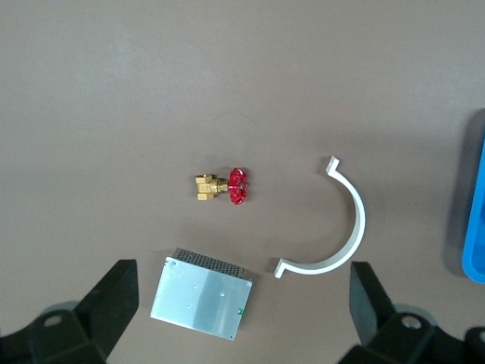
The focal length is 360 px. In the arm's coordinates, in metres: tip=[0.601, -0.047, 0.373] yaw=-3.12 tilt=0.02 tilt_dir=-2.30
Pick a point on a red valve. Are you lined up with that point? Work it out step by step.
Red valve: pixel (237, 180)
Going straight down, the gripper lands at: (257, 167)
Offset right in the picture ≈ -0.026 m
Offset up in the picture ≈ -0.012 m
Picture right, in the arm's axes = (cos(yaw), sin(yaw)) = (cos(-3.12), sin(-3.12)) = (-1.000, -0.022)
Picture up, in the arm's axes = (-sin(yaw), cos(yaw)) = (0.022, -1.000)
Move = offset right × picture right + offset up × picture up = -0.026 × (-1.000, -0.022) + (-0.012) × (0.022, -1.000) = (0.026, 0.013) m
Goal = tip + move = (0.601, -0.047) + (0.026, 0.013) = (0.627, -0.034) m
Distance to move = √(0.026² + 0.013²) = 0.029 m
Lined up (within 0.02 m)? 0.029 ≥ 0.02, so no
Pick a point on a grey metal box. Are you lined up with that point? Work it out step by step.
Grey metal box: pixel (202, 293)
Going straight down, the gripper lands at: (257, 167)
Offset right in the picture ≈ -0.083 m
Offset up in the picture ≈ -0.179 m
Picture right, in the arm's axes = (cos(yaw), sin(yaw)) = (cos(-3.12), sin(-3.12)) = (-1.000, -0.022)
Picture up, in the arm's axes = (-sin(yaw), cos(yaw)) = (0.022, -1.000)
Move = offset right × picture right + offset up × picture up = -0.083 × (-1.000, -0.022) + (-0.179) × (0.022, -1.000) = (0.079, 0.181) m
Goal = tip + move = (0.601, -0.047) + (0.079, 0.181) = (0.680, 0.134) m
Distance to move = √(0.079² + 0.181²) = 0.197 m
Lined up (within 0.02 m)? 0.197 ≥ 0.02, so no
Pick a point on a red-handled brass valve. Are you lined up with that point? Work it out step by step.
Red-handled brass valve: pixel (210, 186)
Going straight down, the gripper lands at: (257, 167)
Offset right in the picture ≈ -0.067 m
Offset up in the picture ≈ -0.024 m
Picture right, in the arm's axes = (cos(yaw), sin(yaw)) = (cos(-3.12), sin(-3.12)) = (-1.000, -0.022)
Picture up, in the arm's axes = (-sin(yaw), cos(yaw)) = (0.022, -1.000)
Move = offset right × picture right + offset up × picture up = -0.067 × (-1.000, -0.022) + (-0.024) × (0.022, -1.000) = (0.066, 0.025) m
Goal = tip + move = (0.601, -0.047) + (0.066, 0.025) = (0.667, -0.022) m
Distance to move = √(0.066² + 0.025²) = 0.071 m
Lined up (within 0.02 m)? 0.071 ≥ 0.02, so no
